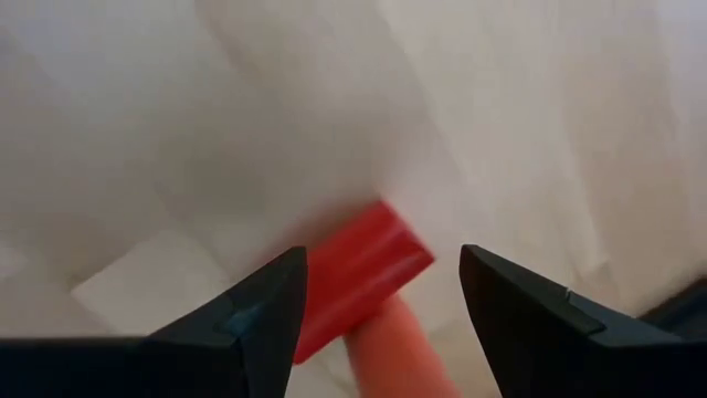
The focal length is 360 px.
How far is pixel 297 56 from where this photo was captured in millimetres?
116

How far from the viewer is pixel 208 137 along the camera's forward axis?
118 millimetres

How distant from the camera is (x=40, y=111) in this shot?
10.6 centimetres

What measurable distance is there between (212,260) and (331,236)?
0.147 feet

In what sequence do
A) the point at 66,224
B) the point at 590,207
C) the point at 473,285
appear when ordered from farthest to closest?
the point at 590,207 → the point at 66,224 → the point at 473,285

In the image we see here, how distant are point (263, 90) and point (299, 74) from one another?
0.013m

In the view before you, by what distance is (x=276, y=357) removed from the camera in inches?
2.73

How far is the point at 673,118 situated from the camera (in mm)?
154

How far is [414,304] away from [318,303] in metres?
0.054

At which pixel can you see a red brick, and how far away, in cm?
(356,274), 12.2 cm

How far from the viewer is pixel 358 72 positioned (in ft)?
0.398

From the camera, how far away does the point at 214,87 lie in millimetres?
114

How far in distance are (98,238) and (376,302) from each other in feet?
0.320

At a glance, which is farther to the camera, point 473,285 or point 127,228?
point 127,228

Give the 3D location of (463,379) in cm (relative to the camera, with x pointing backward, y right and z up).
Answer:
(-17.7, 5.8, -8.9)

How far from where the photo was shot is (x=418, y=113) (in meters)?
0.130

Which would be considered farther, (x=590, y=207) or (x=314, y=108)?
(x=590, y=207)

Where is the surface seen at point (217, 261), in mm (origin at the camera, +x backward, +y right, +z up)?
(-132, -47, -23)
